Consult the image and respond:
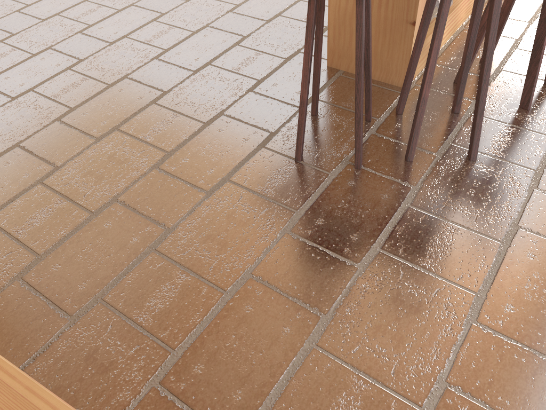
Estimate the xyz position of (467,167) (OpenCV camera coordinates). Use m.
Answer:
(0.94, -0.18, 2.29)

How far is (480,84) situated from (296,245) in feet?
3.55

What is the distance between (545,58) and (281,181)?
6.33ft

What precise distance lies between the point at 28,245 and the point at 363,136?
5.62 feet

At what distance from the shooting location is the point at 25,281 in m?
1.99

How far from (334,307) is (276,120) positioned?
123cm

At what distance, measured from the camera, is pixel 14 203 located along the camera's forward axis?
2.32 meters

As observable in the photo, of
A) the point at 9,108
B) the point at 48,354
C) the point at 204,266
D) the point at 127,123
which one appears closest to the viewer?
the point at 48,354

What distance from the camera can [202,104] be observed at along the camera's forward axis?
2816 mm

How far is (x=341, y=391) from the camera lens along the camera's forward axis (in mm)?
1579

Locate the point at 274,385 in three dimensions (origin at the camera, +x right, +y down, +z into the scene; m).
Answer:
(0.01, 0.61, 1.61)

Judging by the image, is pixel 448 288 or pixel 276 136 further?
pixel 276 136

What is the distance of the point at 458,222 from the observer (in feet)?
6.74

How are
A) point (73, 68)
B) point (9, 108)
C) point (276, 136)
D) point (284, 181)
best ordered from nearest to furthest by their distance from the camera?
1. point (284, 181)
2. point (276, 136)
3. point (9, 108)
4. point (73, 68)

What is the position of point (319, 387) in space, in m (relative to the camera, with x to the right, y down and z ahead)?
(0.16, 0.62, 1.59)

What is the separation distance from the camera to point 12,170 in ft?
8.20

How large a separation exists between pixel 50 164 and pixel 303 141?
1.35m

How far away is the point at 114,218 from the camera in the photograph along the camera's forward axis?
7.25 ft

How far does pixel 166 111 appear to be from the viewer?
2789 millimetres

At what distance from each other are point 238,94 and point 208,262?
1.27m

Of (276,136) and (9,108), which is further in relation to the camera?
(9,108)

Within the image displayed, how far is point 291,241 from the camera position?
2043 mm

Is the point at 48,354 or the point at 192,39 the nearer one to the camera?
the point at 48,354
